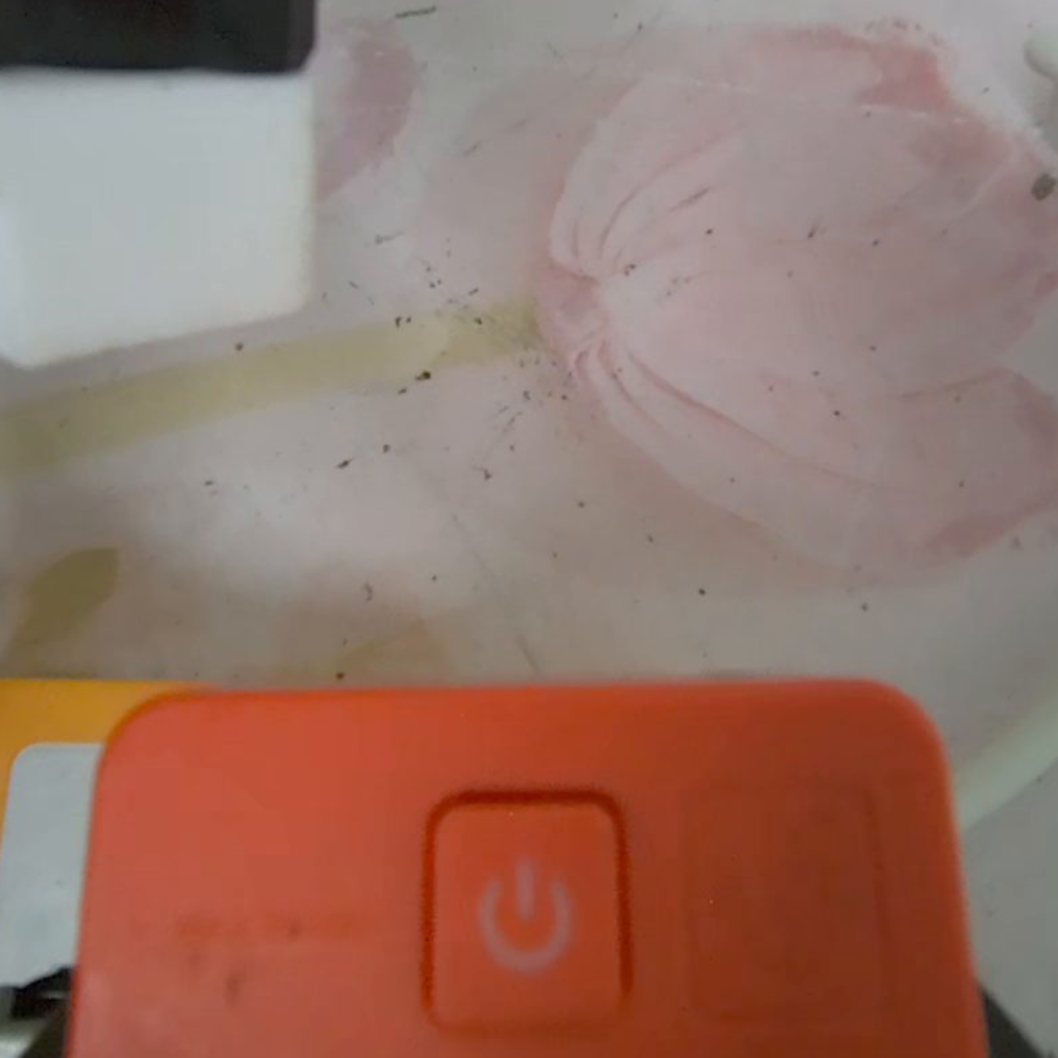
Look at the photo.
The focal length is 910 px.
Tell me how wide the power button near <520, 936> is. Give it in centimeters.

1.2 cm.

